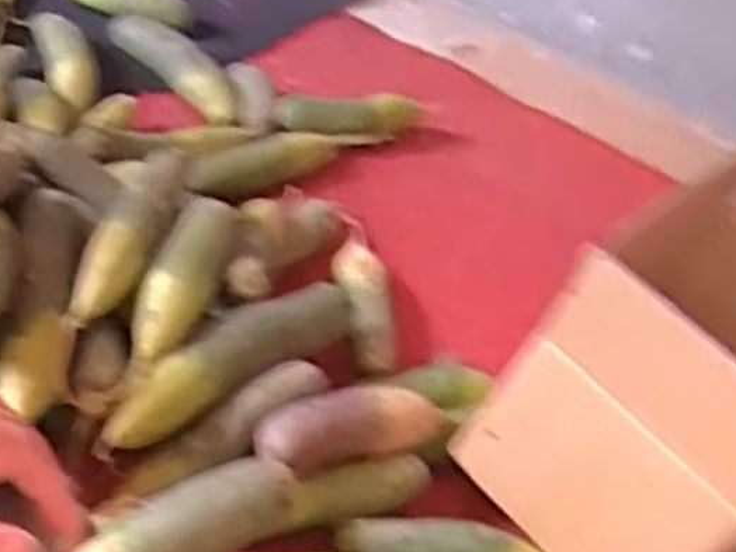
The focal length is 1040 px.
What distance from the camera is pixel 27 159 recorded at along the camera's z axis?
3.119 feet

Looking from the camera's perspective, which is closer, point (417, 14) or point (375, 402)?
point (375, 402)

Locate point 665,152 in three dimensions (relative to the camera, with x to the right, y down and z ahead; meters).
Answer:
(0.409, -0.174, 1.570)

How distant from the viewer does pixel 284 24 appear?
5.020 feet

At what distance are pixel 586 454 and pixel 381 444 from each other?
0.562ft

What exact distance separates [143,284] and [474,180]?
563 millimetres

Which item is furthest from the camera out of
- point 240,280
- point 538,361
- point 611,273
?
point 240,280

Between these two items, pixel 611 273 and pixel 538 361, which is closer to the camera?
pixel 611 273

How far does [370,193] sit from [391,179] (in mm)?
35

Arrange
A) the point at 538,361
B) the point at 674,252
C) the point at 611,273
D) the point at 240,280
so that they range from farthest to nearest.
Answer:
1. the point at 674,252
2. the point at 240,280
3. the point at 538,361
4. the point at 611,273

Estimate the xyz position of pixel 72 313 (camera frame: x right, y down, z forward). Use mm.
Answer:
(-252, 32, 863)

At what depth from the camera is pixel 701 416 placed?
30.57 inches

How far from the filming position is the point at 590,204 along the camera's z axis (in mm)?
1349

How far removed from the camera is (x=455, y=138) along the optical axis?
1340 mm

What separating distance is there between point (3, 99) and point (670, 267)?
0.76 m

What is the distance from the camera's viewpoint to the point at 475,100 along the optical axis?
1384 mm

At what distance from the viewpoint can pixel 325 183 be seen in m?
1.26

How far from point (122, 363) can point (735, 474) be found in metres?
0.48

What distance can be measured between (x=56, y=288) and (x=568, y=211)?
2.291ft

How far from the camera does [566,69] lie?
1.55 metres

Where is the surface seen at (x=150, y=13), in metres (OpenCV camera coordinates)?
(-0.293, -0.356, 1.385)

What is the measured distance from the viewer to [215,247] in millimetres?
978
